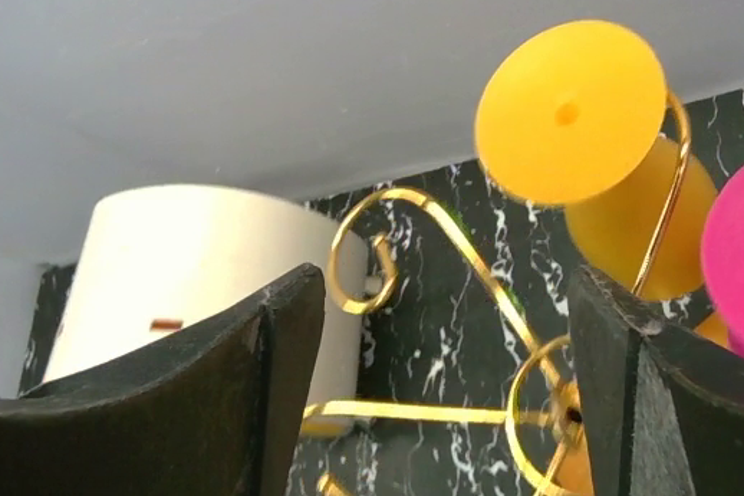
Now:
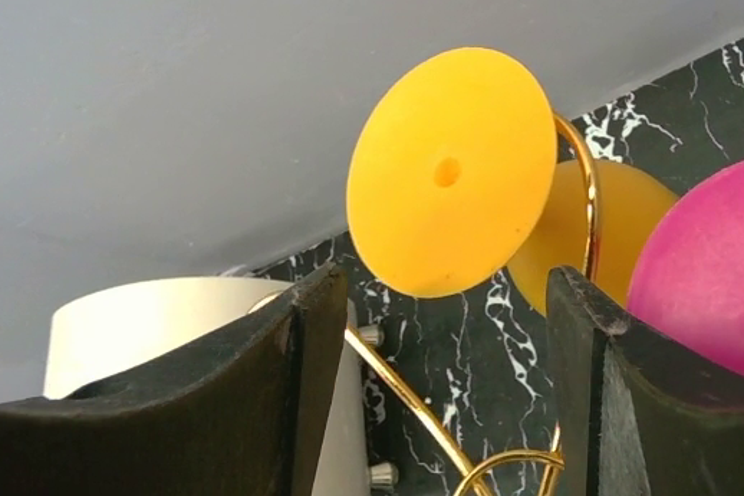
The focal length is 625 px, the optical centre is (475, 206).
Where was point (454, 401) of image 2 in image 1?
[443, 357]
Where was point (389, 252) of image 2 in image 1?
[510, 166]
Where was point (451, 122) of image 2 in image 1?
[576, 77]
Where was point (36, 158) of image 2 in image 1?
[113, 56]
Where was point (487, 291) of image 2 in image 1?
[492, 264]
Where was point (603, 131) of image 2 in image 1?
hidden
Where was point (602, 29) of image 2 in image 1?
hidden
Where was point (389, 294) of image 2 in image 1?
[398, 251]
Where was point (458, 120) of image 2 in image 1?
[582, 76]
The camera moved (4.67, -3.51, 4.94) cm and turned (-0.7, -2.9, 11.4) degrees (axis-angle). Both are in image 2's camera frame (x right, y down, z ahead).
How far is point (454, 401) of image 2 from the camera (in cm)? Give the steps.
In image 1: (443, 357)
Lens distortion: small
Without the rotation = (443, 357) rotated by (0.7, 2.9, -11.4) degrees = (504, 349)
Disparity in y = 349 − 401 = -52 px
Pixels from centre = 349 − 206 = 143 px
Depth = (focal length × move down − pixels from centre × move ahead) ÷ disparity = (625 × (-3.51) − 143 × 4.94) ÷ (-52) = (-2193.75 − 706.42) ÷ (-52) = -2900.17 ÷ (-52) = 55.8 cm
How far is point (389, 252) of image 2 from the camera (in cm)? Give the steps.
In image 1: (510, 166)
Lens distortion: small
Without the rotation = (510, 166) rotated by (0.7, 2.9, -11.4) degrees = (532, 149)
Disparity in x = 532 − 389 = 143 px
Pixels from centre = 532 − 475 = 57 px
Depth = (focal length × move right − pixels from centre × move ahead) ÷ disparity = (625 × 4.67 − 57 × 4.94) ÷ 143 = (2918.75 − 281.58) ÷ 143 = 2637.17 ÷ 143 = 18.4 cm
